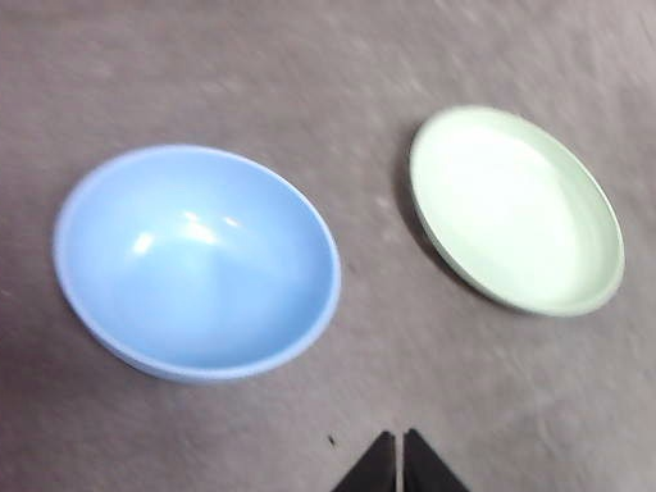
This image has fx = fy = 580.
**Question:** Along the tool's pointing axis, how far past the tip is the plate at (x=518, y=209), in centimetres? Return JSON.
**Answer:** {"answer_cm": 39.2}

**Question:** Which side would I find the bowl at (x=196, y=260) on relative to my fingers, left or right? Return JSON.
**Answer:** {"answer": "left"}

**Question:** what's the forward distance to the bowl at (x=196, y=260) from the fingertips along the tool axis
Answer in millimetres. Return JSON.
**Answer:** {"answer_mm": 223}

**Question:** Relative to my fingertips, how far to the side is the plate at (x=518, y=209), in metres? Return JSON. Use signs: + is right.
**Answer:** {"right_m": 0.100}

